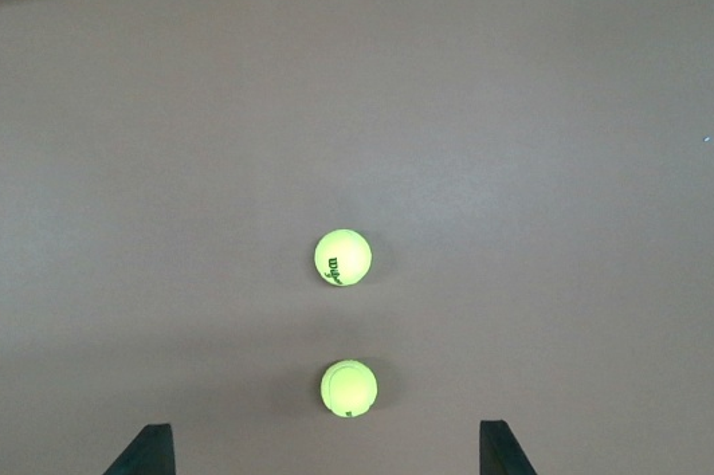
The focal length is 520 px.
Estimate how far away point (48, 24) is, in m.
0.655
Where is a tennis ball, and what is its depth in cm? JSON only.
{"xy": [341, 256], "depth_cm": 59.8}
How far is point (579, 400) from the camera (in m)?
0.659
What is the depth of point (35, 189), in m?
0.654
